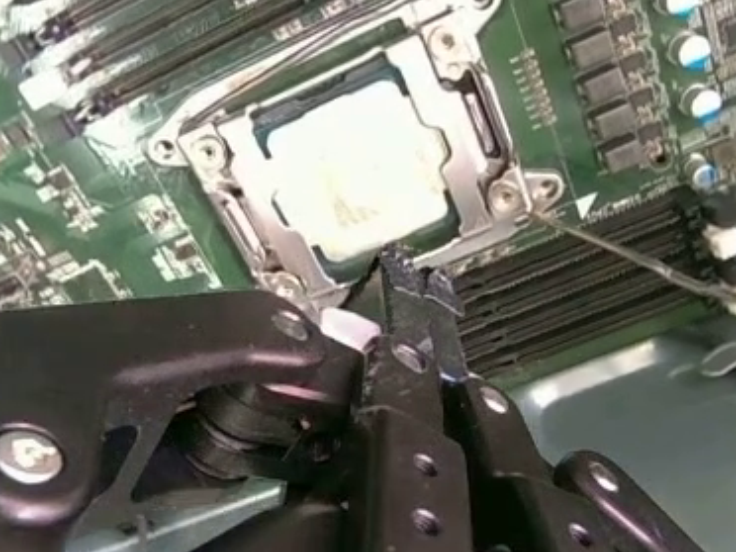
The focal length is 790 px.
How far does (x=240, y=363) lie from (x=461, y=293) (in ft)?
0.489

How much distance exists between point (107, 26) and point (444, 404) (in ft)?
0.460

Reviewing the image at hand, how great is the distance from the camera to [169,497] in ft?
0.324

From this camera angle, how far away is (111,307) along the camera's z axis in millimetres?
94

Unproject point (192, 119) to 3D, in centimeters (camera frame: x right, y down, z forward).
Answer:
(-4.7, -4.2, 21.5)

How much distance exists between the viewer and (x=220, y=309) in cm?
10.6

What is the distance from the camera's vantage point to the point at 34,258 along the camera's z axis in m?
0.236

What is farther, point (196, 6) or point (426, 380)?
point (196, 6)

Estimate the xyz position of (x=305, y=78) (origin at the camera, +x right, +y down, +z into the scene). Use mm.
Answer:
(-16, -51, 211)

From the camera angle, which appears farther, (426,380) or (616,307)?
(616,307)

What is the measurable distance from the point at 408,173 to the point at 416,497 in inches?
5.72

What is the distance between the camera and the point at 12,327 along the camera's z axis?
8.2cm

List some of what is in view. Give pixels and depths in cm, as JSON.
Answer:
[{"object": "cpu cover", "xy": [456, 76], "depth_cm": 21.3}]

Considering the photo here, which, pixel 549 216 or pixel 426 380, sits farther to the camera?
pixel 549 216

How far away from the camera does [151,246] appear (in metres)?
0.235

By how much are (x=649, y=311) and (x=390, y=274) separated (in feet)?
0.417

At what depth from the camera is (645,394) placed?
241 mm

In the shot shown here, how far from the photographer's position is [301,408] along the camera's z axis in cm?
11.0
